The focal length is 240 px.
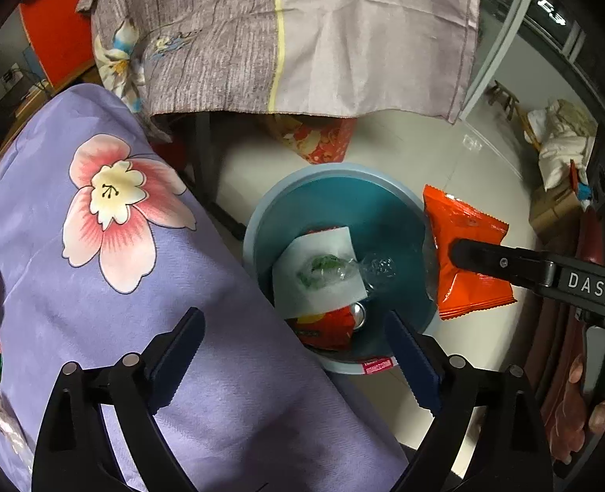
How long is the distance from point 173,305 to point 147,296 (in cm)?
2.3

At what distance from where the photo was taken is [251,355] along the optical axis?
13.7cm

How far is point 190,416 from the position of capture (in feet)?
0.368

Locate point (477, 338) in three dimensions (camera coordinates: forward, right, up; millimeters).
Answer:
(644, 622, -324)

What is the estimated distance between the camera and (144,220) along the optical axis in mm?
148

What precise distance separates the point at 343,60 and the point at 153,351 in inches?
19.27

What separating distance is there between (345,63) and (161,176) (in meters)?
0.377

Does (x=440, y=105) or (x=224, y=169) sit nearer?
(x=440, y=105)

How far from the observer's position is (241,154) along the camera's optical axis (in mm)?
820

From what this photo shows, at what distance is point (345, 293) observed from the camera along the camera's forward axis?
1.119 feet

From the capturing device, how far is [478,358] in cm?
61.7

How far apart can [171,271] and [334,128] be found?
0.626 m

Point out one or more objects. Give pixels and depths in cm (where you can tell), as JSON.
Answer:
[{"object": "purple flowered cloth", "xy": [103, 227], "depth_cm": 14.6}, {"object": "grey cloth-covered table", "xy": [300, 50], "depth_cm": 33.2}, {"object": "white tissue", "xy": [331, 243], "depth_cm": 37.7}, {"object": "red wrapper", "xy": [328, 326], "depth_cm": 32.2}, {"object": "round teal bin", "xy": [402, 211], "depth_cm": 29.6}, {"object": "silver can", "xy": [359, 316]}]

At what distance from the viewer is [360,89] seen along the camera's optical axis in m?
0.368

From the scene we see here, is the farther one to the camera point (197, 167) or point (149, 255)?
point (197, 167)

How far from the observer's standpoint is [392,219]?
316 mm

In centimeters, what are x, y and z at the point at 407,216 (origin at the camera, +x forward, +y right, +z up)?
(29.4, 13.8, 3.9)
